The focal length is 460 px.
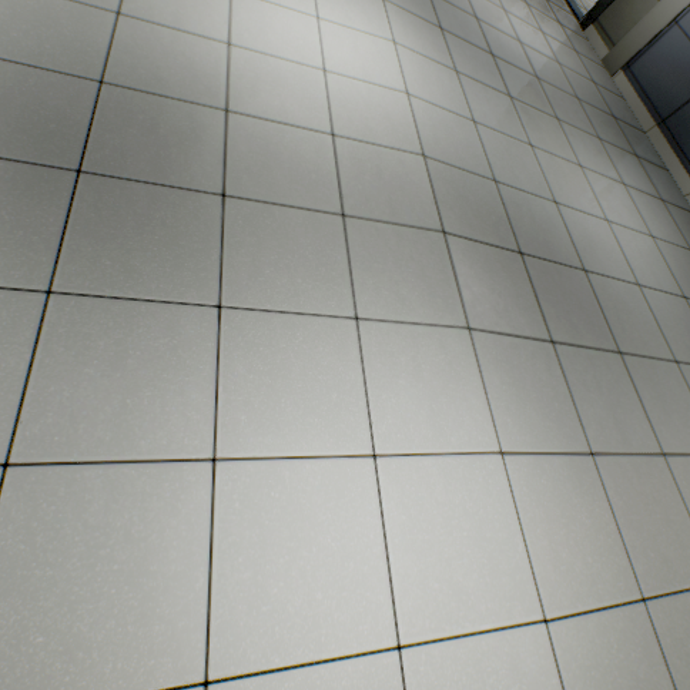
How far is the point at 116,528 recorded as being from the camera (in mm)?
1185

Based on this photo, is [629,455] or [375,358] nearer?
[375,358]

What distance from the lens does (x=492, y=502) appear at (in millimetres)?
1606

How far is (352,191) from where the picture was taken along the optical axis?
2.00 meters

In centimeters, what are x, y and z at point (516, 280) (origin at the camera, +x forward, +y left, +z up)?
(221, -83, 32)

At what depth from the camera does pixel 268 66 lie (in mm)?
2165

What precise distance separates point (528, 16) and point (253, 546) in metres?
5.22

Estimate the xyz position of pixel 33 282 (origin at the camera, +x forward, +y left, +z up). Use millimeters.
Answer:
(1344, 941, 192)

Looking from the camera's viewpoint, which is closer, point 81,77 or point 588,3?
point 81,77

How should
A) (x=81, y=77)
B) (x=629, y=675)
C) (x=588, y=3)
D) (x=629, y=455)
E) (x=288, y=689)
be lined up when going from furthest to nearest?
(x=588, y=3) → (x=629, y=455) → (x=81, y=77) → (x=629, y=675) → (x=288, y=689)

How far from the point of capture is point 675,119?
407 cm

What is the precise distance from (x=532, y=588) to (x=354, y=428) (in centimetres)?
74

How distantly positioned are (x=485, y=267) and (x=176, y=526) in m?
1.65

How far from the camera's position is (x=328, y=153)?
6.72 ft

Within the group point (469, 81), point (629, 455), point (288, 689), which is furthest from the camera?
point (469, 81)

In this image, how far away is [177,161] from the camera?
1718 millimetres

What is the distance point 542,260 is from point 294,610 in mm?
1995

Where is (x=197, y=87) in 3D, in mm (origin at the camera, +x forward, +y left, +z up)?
(1926, 662, 1157)

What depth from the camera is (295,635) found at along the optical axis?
124cm

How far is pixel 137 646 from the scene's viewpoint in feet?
3.65

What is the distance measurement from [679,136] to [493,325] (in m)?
3.63

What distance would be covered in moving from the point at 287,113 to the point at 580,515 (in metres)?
2.08

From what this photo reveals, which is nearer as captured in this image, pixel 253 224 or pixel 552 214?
pixel 253 224
